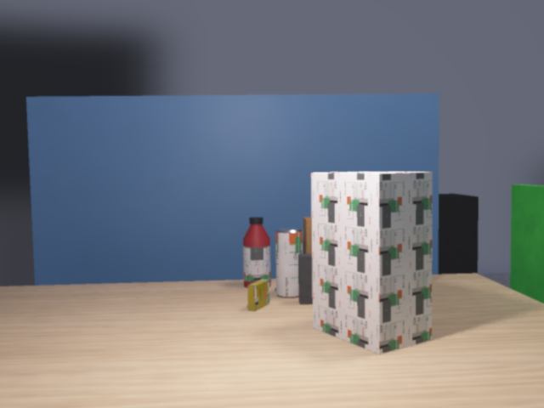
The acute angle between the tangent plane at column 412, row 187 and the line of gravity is 0 degrees.
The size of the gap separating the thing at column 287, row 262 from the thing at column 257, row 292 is 0.048 m.
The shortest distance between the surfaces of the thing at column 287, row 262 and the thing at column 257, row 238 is 0.059 m.
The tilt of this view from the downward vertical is 86 degrees.
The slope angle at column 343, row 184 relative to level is 90 degrees.
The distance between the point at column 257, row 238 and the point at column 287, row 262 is 0.117 m.
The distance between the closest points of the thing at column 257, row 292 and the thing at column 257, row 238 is 0.122 m.
